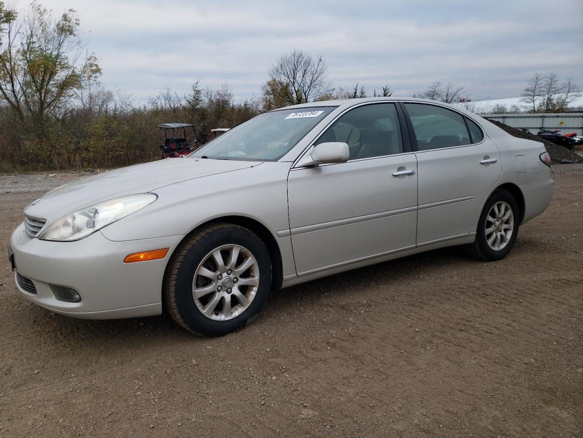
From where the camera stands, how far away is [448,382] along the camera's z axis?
8.80 feet

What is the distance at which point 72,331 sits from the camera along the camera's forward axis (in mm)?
3369

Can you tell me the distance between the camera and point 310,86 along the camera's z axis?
98.5ft

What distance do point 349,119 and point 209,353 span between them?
6.97 feet

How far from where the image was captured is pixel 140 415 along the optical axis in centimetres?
243

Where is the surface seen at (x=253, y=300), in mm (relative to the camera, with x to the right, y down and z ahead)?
(-261, 550, 3316)

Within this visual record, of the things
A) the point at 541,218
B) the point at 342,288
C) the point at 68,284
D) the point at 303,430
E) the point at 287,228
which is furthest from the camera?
the point at 541,218

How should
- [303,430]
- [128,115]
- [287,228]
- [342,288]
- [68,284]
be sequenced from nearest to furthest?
[303,430] < [68,284] < [287,228] < [342,288] < [128,115]

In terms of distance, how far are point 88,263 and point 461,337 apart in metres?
2.37

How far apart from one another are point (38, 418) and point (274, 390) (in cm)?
118

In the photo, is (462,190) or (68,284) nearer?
(68,284)

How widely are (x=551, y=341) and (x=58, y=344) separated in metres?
3.20

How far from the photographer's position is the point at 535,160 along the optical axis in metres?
5.00

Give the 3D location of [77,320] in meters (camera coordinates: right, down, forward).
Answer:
(-1.54, 0.73, 3.54)

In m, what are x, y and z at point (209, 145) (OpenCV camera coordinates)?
(-0.77, -0.68, 4.59)

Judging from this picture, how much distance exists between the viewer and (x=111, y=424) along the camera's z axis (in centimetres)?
236

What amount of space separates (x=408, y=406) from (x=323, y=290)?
173 cm

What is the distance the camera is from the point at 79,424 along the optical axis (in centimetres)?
235

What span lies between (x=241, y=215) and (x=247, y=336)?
80 cm

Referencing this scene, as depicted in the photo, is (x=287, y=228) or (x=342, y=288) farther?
(x=342, y=288)

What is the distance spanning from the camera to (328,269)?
12.1 ft

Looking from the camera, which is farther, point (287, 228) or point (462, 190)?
point (462, 190)

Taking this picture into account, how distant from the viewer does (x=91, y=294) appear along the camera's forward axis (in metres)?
2.82
